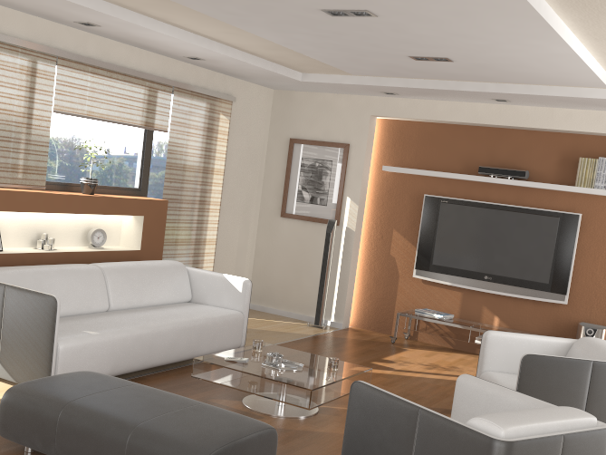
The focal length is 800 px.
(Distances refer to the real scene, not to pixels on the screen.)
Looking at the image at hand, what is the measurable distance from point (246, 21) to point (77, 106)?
1990 mm

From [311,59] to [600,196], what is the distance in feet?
10.0

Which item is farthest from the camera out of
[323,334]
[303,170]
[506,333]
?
[303,170]

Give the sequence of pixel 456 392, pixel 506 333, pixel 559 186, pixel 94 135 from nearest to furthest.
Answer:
1. pixel 456 392
2. pixel 506 333
3. pixel 94 135
4. pixel 559 186

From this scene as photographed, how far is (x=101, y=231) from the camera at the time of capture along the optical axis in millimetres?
7031

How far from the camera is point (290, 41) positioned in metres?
5.80

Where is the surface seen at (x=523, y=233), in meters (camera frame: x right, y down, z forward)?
(2.17, 0.06, 7.94)

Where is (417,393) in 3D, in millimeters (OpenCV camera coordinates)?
(897, 1307, 6263)

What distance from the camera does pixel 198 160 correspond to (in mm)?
8070

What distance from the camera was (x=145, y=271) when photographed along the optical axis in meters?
6.57

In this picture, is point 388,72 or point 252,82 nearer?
point 388,72

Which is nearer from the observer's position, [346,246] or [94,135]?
[94,135]

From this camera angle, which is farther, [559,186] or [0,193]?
[559,186]

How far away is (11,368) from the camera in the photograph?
5065 millimetres

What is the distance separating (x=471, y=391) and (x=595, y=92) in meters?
3.65

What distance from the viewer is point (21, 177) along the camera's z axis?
6140 mm

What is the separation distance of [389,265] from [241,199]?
1.77m

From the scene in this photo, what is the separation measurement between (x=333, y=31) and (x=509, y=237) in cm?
361

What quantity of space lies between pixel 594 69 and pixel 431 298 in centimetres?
353

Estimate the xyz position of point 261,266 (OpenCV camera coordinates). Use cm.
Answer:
(-48, 45, 921)

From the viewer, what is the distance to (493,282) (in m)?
8.07

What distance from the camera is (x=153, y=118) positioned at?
7.39m

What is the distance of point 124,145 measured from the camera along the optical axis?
749 cm
